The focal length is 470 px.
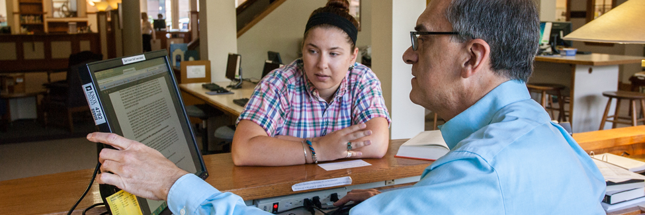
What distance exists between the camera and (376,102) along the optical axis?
1747mm

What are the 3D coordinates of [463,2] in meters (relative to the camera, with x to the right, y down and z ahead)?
(0.27, -0.20, 0.91)

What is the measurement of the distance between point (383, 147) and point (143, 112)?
0.88m

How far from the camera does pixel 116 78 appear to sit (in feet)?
2.84

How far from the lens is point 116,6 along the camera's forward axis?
36.6 feet

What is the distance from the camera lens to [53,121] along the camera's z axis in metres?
6.69

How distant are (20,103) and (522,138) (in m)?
7.35

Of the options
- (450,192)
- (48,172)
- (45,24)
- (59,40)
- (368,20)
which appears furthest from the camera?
(45,24)

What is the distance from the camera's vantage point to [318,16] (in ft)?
5.61

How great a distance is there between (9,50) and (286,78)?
10.3m

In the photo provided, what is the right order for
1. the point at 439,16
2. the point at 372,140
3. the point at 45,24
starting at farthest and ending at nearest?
the point at 45,24 → the point at 372,140 → the point at 439,16

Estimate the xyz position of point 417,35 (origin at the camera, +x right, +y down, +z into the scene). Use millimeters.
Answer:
(198, -150, 978)

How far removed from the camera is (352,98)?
1767 millimetres

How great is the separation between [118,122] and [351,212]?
446 millimetres

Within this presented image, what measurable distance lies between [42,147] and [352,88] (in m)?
4.81

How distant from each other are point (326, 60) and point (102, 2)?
11.7 m

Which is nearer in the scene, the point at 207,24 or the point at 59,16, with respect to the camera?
the point at 207,24

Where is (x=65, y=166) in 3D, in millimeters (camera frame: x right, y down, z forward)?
(-2445, 561, 4480)

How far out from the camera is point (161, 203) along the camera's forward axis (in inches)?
38.8

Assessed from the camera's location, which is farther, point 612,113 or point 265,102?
point 612,113

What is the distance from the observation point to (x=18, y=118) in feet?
21.8

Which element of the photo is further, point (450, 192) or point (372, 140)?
point (372, 140)

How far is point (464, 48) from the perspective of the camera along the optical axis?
0.91m
